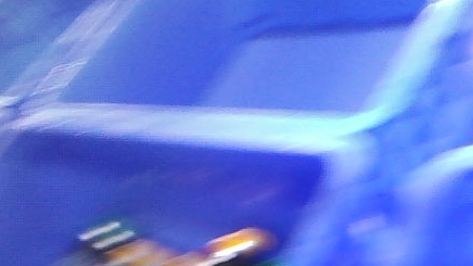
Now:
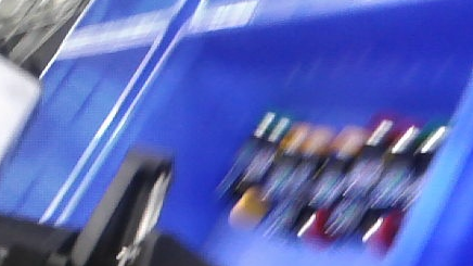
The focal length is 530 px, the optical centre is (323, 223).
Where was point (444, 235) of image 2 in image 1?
out of view
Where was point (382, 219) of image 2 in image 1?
out of view
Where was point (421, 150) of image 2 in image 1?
out of view
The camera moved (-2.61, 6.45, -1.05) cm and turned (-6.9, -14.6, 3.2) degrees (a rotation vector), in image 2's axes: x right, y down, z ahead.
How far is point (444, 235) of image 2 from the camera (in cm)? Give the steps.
Match in image 1: out of view, so can't triangulate
Estimated depth ~ 23.5 cm
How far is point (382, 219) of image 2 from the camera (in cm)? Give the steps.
Match in image 1: out of view, so can't triangulate
Estimated depth ~ 46.6 cm
